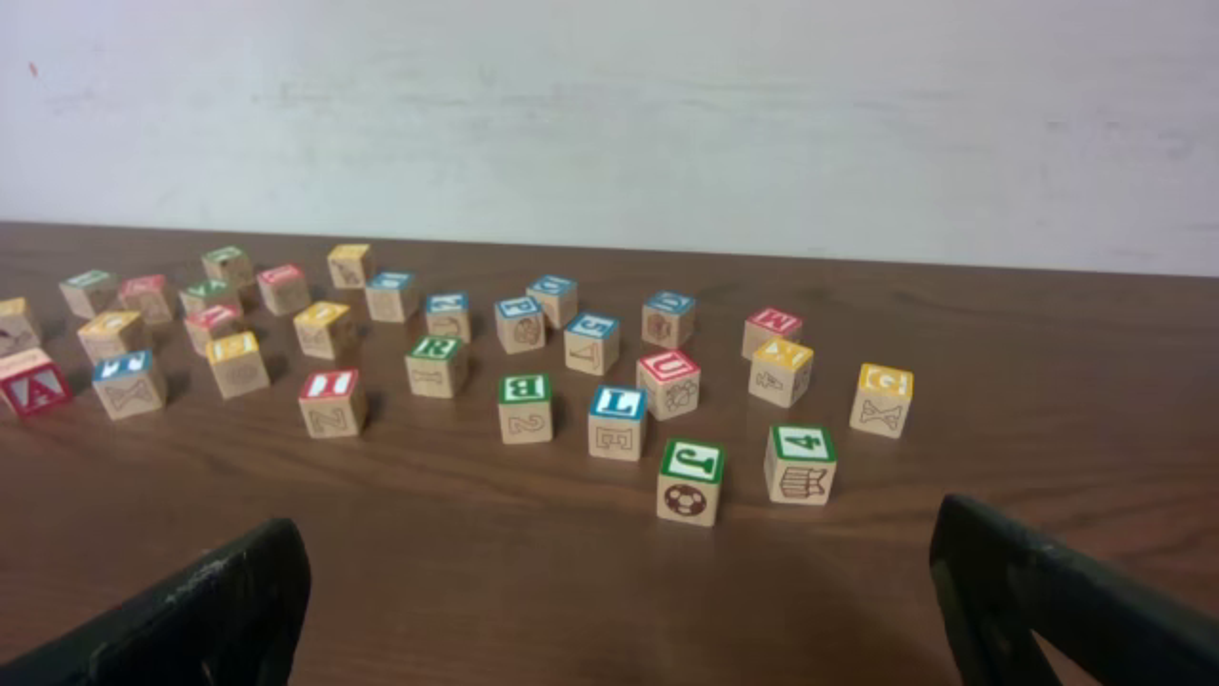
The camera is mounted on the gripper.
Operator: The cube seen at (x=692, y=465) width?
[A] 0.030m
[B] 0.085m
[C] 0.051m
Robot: A
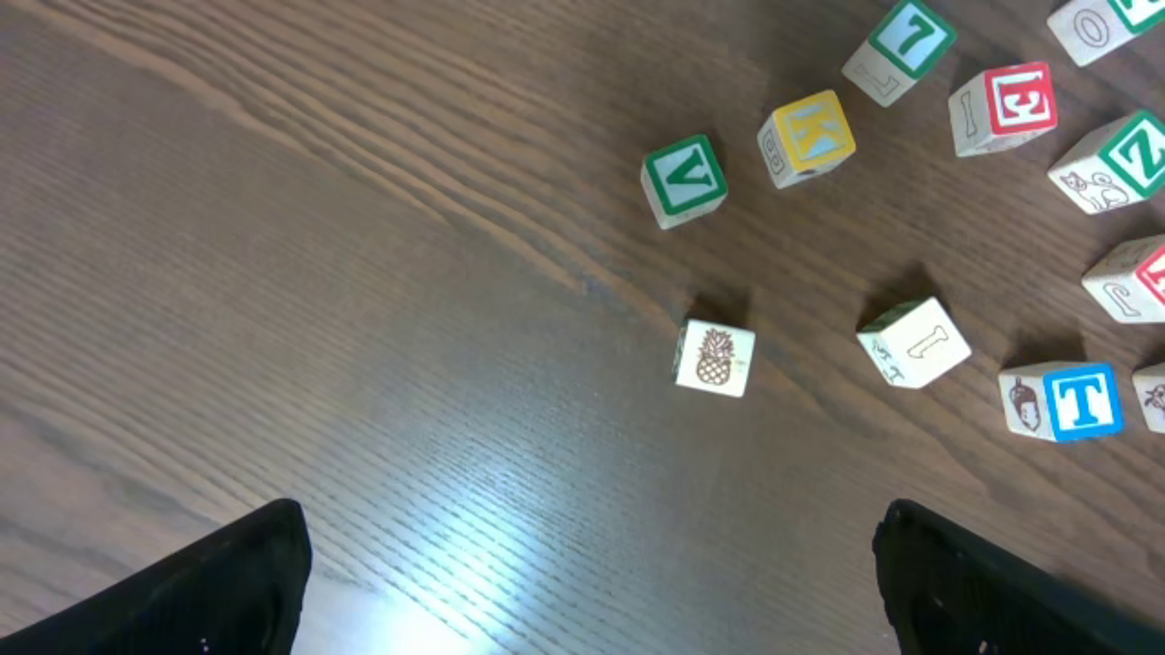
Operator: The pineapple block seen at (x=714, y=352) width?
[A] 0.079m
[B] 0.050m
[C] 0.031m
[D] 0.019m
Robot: C
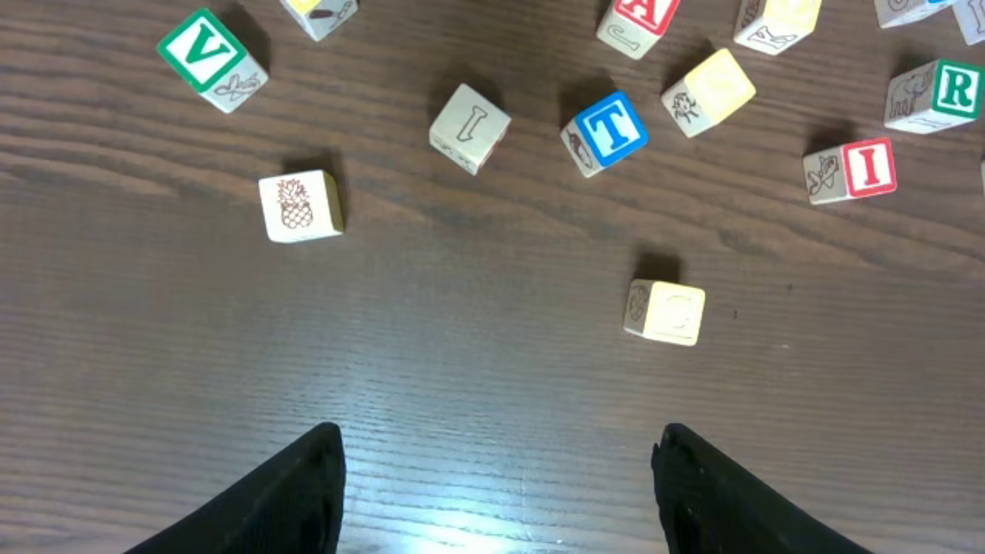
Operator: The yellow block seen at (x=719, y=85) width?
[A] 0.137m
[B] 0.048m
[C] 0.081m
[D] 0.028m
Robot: D
